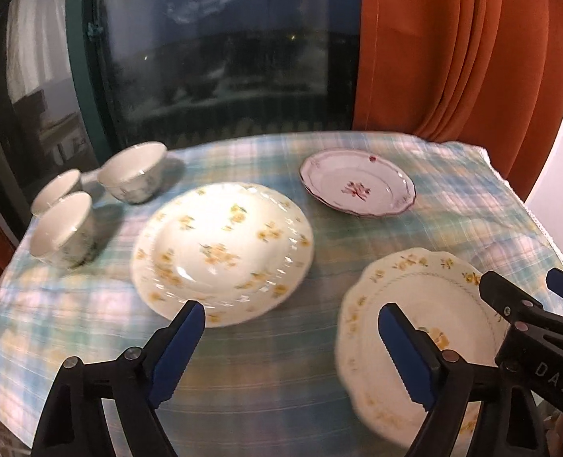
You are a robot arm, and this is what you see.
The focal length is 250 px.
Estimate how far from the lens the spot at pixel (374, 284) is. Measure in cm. 22.3
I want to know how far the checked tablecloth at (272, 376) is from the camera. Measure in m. 0.187
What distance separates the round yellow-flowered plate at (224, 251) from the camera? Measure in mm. 282
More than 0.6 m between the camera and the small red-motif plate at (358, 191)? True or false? false
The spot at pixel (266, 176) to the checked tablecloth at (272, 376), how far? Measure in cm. 30.4
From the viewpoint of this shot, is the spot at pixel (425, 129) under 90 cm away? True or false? true
